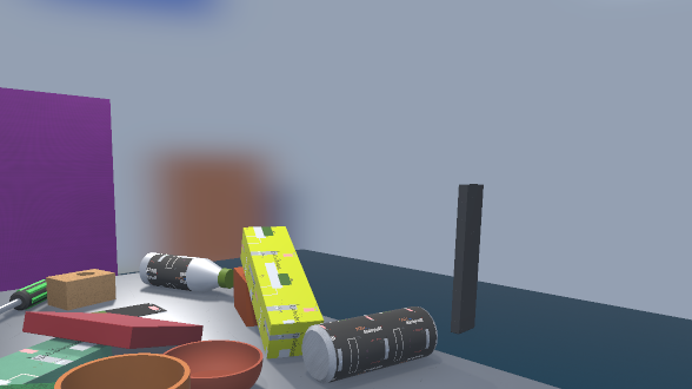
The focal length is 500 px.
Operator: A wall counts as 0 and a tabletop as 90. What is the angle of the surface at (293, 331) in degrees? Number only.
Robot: 27
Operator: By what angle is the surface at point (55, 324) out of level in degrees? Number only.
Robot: 74
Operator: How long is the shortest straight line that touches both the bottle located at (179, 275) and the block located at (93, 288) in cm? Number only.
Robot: 6.5
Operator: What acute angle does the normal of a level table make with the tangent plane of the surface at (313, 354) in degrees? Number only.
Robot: 0
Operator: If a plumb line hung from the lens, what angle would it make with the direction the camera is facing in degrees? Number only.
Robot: 87
